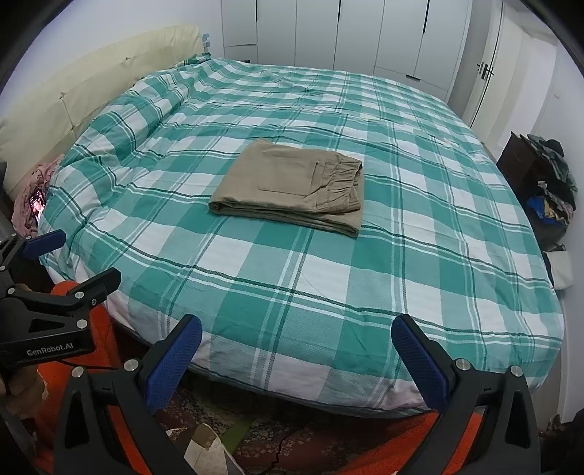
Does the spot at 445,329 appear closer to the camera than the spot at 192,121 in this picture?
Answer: Yes.
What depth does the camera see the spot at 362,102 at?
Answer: ~779 mm.
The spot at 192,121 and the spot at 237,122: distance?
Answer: ~202 mm.
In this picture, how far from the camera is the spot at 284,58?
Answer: ~1566 mm.
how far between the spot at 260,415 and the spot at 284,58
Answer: ~2578 mm.
